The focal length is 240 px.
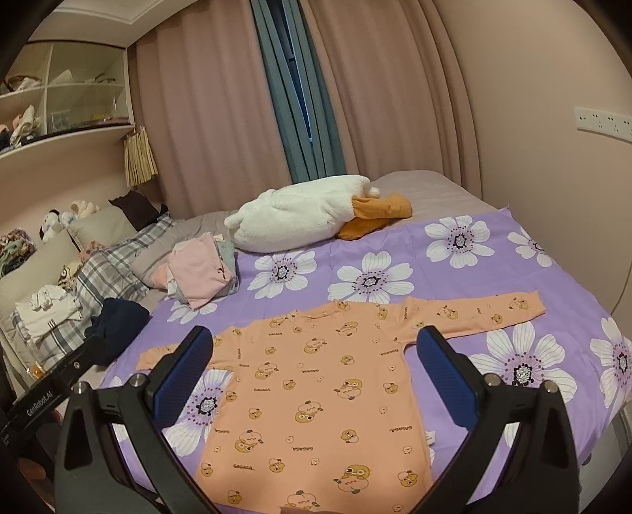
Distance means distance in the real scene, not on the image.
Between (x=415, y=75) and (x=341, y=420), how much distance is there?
168.3cm

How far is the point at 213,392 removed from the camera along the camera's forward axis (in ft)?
1.369

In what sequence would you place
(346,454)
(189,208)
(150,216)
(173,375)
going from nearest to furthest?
(173,375)
(346,454)
(150,216)
(189,208)

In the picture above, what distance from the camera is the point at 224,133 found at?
55.02 inches

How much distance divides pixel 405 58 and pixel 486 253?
129.7 centimetres

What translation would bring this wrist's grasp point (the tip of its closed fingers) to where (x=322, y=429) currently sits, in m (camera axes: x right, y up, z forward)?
(0.007, -0.228, 0.183)

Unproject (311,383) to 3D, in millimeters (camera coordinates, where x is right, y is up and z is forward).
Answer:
(-11, -226, 404)

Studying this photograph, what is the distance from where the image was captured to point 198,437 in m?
0.315

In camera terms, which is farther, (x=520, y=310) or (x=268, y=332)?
(x=268, y=332)

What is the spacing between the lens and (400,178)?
1255 mm

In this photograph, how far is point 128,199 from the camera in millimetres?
1319

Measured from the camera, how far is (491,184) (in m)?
1.231

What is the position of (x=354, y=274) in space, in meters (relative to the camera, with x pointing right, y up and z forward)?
(0.110, -0.043, 0.714)

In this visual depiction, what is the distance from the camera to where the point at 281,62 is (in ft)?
3.723

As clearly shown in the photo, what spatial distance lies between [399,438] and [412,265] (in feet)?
1.645

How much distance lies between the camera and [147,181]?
150.4 centimetres

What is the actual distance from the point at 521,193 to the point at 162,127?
7.866 ft

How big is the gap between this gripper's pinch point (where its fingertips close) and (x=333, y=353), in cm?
36.5

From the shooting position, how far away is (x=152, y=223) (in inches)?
51.50

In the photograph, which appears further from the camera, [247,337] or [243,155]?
[243,155]

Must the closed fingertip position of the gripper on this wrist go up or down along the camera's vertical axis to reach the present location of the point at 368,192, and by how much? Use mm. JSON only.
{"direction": "up", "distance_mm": 267}

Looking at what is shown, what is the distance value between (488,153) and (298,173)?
1255 millimetres

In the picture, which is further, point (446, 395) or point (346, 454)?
point (346, 454)

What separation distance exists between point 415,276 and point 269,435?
0.520 m

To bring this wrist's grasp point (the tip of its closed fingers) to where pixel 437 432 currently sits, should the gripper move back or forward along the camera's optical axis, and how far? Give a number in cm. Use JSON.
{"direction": "forward", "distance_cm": 12.6}

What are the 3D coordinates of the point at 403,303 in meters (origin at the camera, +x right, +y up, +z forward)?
(0.197, -0.099, 0.526)

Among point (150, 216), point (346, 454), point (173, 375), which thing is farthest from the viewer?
point (150, 216)
